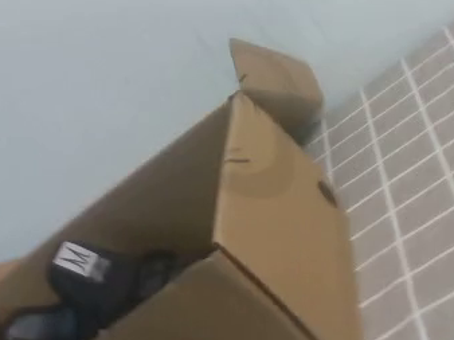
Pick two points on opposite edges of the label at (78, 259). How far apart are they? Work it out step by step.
Actual size ~ 3.9 cm
Edge pixels: (58, 251), (105, 271)
Apparent size = sqrt((105 - 58)**2 + (271 - 251)**2) = 51 px
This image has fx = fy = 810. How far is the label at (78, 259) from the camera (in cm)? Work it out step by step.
Depth = focal length * actual size / apparent size = 810 * 3.9 / 51 = 61.9 cm
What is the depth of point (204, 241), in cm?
65.5
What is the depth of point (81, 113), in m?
0.81
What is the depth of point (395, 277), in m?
0.51
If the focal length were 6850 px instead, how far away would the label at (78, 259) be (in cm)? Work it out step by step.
Depth = focal length * actual size / apparent size = 6850 * 3.9 / 51 = 523.8 cm
